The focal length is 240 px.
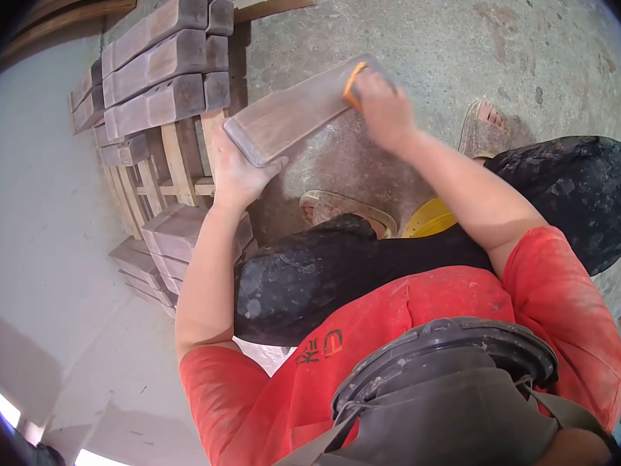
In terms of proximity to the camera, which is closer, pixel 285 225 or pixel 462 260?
pixel 462 260

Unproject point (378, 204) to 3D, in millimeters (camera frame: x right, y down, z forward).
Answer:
(168, -72, 574)

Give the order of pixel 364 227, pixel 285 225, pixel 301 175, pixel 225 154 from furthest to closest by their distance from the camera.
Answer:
pixel 285 225
pixel 301 175
pixel 364 227
pixel 225 154

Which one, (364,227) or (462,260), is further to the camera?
(364,227)

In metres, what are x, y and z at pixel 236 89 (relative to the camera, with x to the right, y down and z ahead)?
(-0.194, -0.370, 0.515)

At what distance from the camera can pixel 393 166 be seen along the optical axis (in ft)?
1.70

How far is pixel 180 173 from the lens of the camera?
59.1 centimetres

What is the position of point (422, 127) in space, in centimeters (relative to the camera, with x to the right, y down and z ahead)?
(23.7, -22.7, 43.6)

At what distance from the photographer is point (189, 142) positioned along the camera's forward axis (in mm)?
659

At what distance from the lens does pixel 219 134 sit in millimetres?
281

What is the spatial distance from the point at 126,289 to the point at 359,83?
1267mm

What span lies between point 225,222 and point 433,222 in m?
0.41

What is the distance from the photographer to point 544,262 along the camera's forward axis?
130 millimetres

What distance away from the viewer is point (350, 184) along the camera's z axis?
57.2cm

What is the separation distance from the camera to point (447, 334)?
0.08 metres

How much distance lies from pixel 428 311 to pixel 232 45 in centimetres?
69.0

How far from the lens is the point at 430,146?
10.86 inches

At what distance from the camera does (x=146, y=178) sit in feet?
2.15

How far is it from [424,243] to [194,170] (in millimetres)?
703

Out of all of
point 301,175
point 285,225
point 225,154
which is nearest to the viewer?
point 225,154

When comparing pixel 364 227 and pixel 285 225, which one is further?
pixel 285 225

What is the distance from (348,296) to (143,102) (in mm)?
505

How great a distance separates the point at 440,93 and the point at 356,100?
9.03 inches
